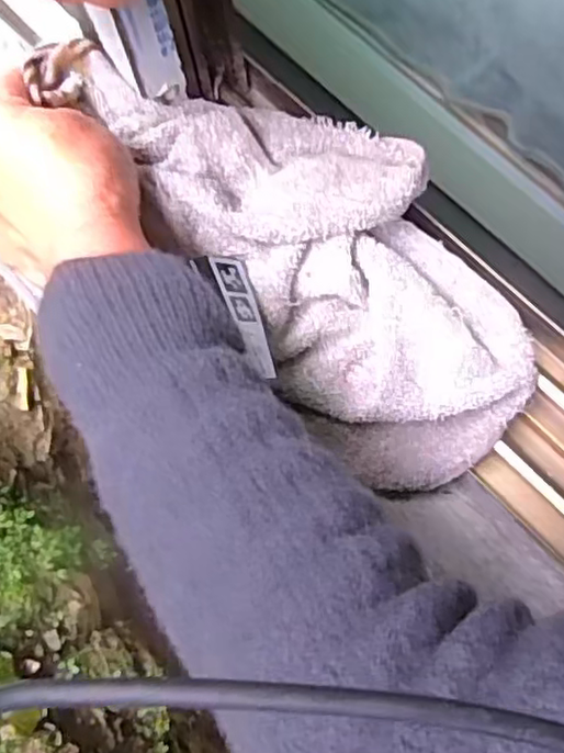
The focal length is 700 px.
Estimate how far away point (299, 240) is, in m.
0.301
